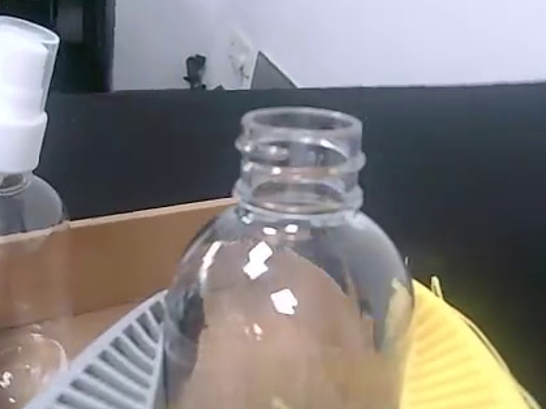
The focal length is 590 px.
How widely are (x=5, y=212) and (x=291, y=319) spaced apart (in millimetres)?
141

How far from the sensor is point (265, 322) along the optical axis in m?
0.09

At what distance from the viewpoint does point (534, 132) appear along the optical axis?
0.65 metres

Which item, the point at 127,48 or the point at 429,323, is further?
the point at 127,48

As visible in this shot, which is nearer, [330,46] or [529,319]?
[529,319]

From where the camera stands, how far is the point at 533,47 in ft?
2.62

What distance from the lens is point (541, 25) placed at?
0.78m

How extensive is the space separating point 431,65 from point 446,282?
0.65 meters

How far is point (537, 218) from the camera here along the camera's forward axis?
0.49 metres

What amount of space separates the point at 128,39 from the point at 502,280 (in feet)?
4.90

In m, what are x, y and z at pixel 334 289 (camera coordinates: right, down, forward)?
(0.010, 0.013, 0.093)

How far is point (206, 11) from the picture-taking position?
1629 mm

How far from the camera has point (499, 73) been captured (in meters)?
0.85

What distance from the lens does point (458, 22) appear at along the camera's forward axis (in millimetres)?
903

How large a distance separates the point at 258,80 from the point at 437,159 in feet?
3.25

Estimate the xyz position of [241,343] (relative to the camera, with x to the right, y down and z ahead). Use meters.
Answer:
(-0.005, 0.022, 0.093)

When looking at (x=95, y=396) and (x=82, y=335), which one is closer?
(x=95, y=396)
